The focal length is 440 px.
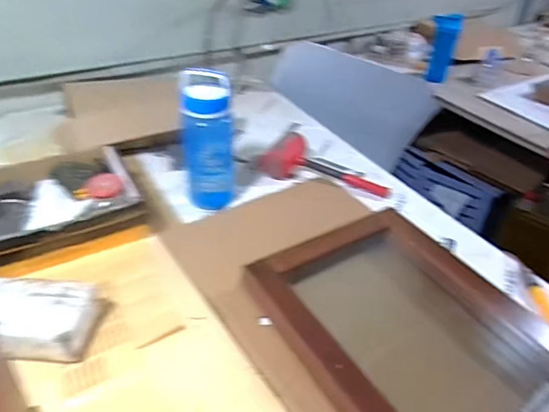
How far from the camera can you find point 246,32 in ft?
4.898

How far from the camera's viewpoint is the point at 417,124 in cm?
163.2

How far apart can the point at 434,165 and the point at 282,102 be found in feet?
2.173

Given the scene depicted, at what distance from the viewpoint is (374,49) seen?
1.797m

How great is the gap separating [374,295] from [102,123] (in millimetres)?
808

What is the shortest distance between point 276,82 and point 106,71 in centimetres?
56.4

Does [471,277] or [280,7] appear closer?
[471,277]

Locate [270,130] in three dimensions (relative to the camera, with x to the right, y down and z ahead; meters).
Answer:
(-0.011, -0.220, 1.299)

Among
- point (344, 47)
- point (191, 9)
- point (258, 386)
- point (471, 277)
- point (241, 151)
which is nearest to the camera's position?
point (258, 386)

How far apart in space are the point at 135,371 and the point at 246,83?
45.35 inches

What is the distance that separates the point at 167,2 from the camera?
133.6 cm

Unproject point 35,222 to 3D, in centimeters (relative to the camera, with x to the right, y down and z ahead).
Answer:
(-40.5, 2.7, 77.6)

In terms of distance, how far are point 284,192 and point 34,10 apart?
35.00 inches

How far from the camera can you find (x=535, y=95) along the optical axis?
1548mm

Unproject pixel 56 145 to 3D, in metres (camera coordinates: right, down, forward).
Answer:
(-0.524, -0.145, 1.098)

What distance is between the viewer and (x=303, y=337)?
64.9 centimetres

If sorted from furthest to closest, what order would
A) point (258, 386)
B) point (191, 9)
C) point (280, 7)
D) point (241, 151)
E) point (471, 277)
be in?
point (280, 7) > point (191, 9) > point (241, 151) > point (471, 277) > point (258, 386)

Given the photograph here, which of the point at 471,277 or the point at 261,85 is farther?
the point at 261,85

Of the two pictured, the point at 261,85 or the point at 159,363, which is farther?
the point at 261,85

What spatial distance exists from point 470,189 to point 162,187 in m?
1.189

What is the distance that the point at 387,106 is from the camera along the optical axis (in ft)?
5.253

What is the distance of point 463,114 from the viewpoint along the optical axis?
1510mm

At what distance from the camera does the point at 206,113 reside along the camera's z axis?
0.855 m
